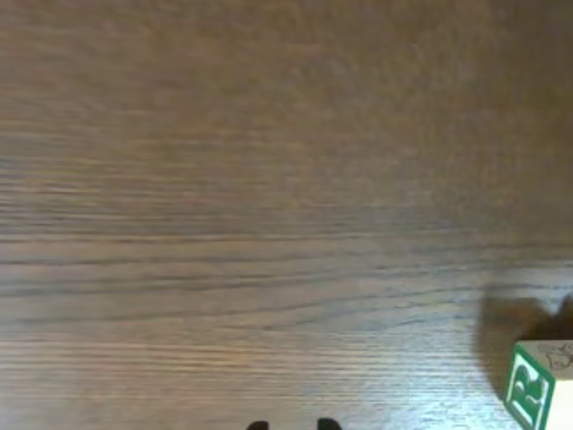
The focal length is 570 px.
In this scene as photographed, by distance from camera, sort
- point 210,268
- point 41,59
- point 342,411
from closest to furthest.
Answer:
point 41,59 < point 210,268 < point 342,411

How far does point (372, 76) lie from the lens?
0.190 m

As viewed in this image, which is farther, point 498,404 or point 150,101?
point 498,404

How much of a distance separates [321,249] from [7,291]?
10.8 cm

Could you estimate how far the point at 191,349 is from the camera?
20.7 cm

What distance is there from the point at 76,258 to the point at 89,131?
1.68 inches

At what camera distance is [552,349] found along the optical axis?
21.5 cm

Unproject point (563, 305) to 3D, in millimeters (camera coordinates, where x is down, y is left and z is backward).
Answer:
(36, -110, -222)

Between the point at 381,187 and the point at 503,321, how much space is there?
0.248 ft

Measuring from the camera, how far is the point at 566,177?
209 millimetres

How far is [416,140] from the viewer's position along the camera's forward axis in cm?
19.8

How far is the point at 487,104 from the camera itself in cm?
19.8

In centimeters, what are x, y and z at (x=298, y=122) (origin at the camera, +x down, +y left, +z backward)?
(-3.0, -0.4, -19.1)

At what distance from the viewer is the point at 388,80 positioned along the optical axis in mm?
191

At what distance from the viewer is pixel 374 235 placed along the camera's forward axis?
0.670ft

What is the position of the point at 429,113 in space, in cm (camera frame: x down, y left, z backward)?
(-3.4, -4.9, -19.6)

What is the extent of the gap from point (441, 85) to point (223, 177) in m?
0.080

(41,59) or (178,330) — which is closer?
(41,59)

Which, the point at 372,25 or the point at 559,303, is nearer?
the point at 372,25

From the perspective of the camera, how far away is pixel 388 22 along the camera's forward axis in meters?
0.187

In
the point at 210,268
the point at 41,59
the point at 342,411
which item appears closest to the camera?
the point at 41,59

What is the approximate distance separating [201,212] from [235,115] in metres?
0.034

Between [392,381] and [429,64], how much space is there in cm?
11.9
